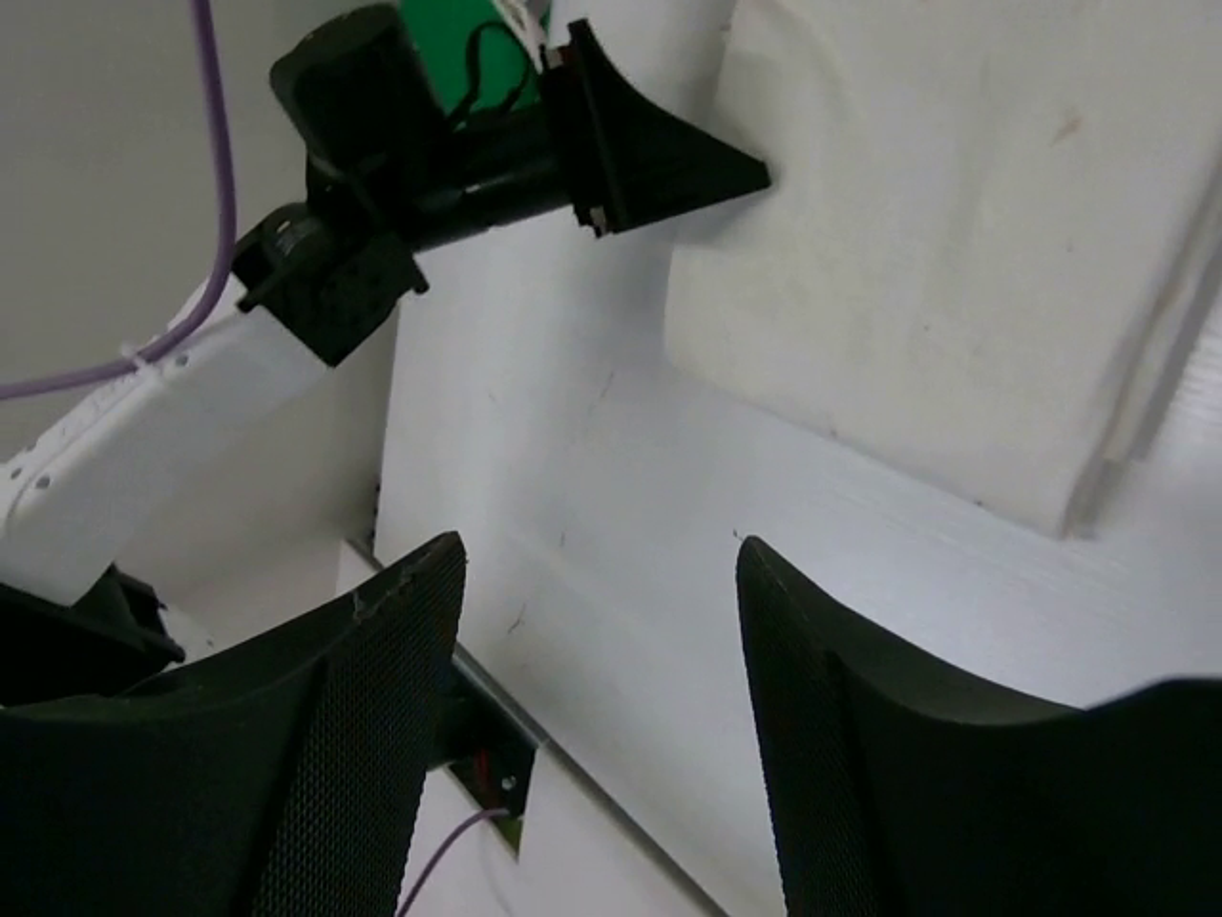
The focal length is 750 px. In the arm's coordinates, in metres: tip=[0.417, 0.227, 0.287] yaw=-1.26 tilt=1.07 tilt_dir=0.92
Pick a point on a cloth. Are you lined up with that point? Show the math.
Cloth: pixel (961, 291)
Where the gripper would land, going straight down: (1052, 469)
Gap right in the picture ≈ -0.043 m
Gap up in the picture ≈ 0.083 m
Picture right, in the arm's axes = (cos(yaw), sin(yaw)) = (cos(-1.26), sin(-1.26)) = (0.306, -0.952)
Picture up, in the arm's axes = (-sin(yaw), cos(yaw)) = (0.952, 0.306)
Move = gap right × picture right + gap up × picture up = -0.043 × (0.306, -0.952) + 0.083 × (0.952, 0.306) = (0.066, 0.066) m
Goal = tip + move = (0.417, 0.227) + (0.066, 0.066) = (0.483, 0.293) m
Distance to move = √(0.066² + 0.066²) = 0.093 m
Lined up (within 0.02 m)? 0.093 ≥ 0.02, so no
